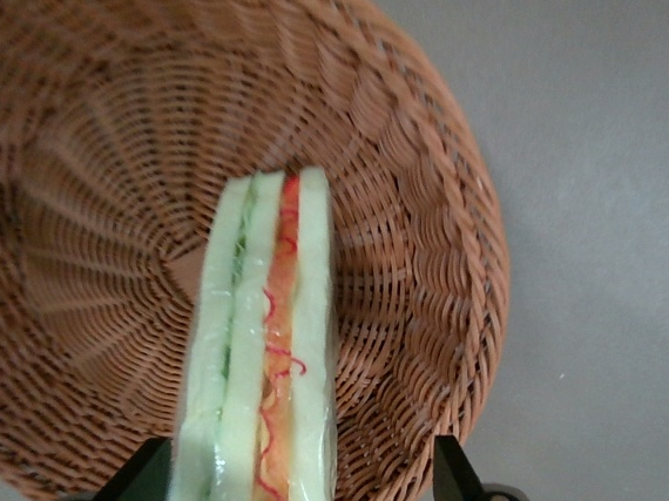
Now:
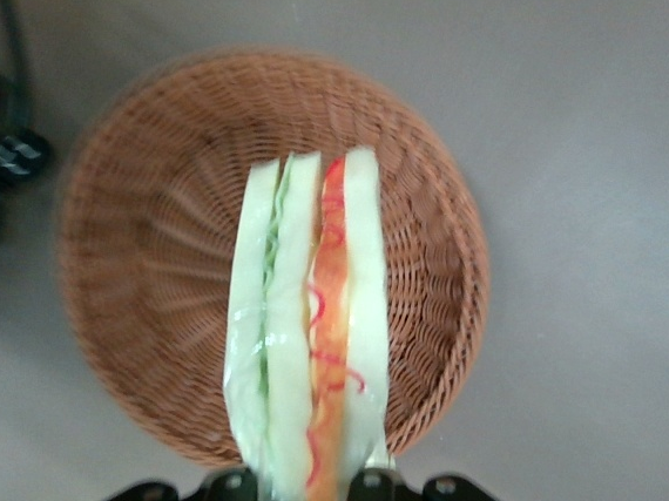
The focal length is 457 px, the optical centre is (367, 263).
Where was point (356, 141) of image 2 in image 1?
[321, 88]
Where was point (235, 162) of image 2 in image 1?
[142, 102]
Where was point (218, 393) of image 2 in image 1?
[124, 426]
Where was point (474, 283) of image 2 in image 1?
[486, 311]
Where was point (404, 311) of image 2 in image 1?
[379, 336]
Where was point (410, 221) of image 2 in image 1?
[395, 209]
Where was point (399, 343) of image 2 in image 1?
[370, 377]
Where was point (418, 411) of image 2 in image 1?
[390, 485]
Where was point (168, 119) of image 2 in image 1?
[27, 24]
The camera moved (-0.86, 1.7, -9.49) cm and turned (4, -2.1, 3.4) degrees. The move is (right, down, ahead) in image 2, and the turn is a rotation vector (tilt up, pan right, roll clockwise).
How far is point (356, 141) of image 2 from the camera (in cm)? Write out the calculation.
Match in image 1: (321, 88)
Lens distortion: small
With the camera's turn undone = (321, 88) rotated by (-4, 2.1, -3.4) degrees = (330, 127)
Shift in x = 330 - 356 = -26 px
Pixels from centre = 330 - 367 = -37 px
Depth = (focal length · move right - pixels from centre · move ahead) / shift = (457 · (-0.86) - (-37) · (-9.49)) / (-26) = (-393.02 - 351.13) / (-26) = -744.15 / (-26) = 28.6 cm
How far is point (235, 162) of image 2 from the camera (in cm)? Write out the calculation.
Match in image 1: (142, 102)
Lens distortion: small
With the camera's turn undone = (142, 102) rotated by (-4, 2.1, -3.4) degrees = (159, 152)
Shift in x = 159 - 235 = -76 px
Pixels from centre = 159 - 367 = -208 px
Depth = (focal length · move right - pixels from centre · move ahead) / shift = (457 · (-0.86) - (-208) · (-9.49)) / (-76) = (-393.02 - 1973.92) / (-76) = -2366.94 / (-76) = 31.1 cm
